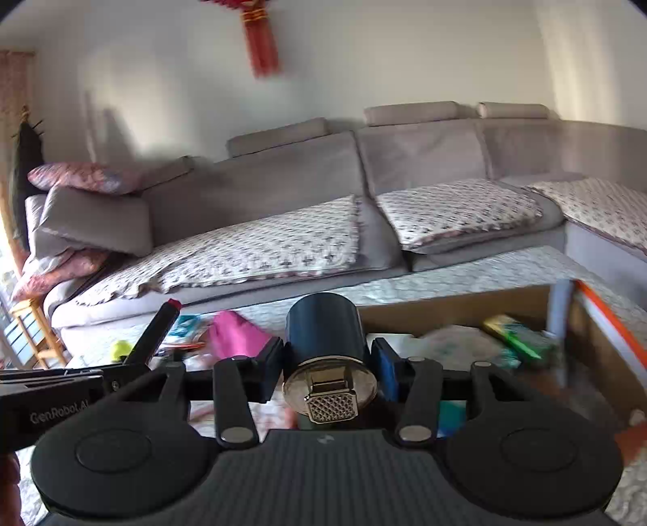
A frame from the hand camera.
The red tasselled ornament @ (259, 36) — depth? No need to be exact.
Answer: 1.2 m
The long grey corner sofa @ (282, 189) — depth? No need to be exact.
Answer: 1.5 m
Pixel (332, 148) — depth? No need to be exact.
Answer: 1.4 m
Pixel (496, 47) — depth? No need to be exact.
Answer: 1.2 m
Pixel (123, 63) — depth? No need to be exact.
Answer: 1.2 m
Pixel (92, 225) — depth? No need to be exact.
Answer: 1.1 m
Along the viewing direction, how far away is pixel (195, 204)? No need to be exact.
Answer: 1.5 m
How far from the camera would you say pixel (417, 36) is? No need to be exact.
Answer: 1.2 m
